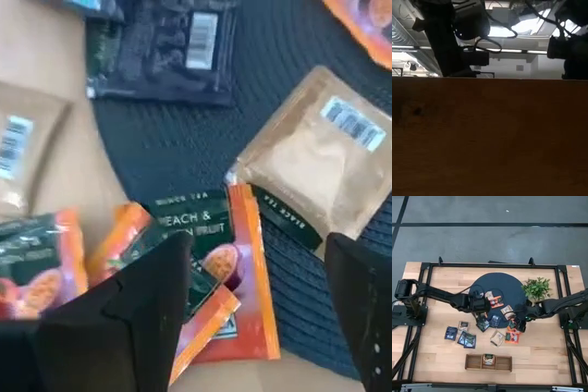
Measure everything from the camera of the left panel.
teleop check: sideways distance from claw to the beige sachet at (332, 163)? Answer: Right: 3.9 centimeters.
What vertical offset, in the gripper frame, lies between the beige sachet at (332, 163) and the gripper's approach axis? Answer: Up: 1.1 centimeters.
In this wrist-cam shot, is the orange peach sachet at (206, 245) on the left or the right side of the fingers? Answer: Left.
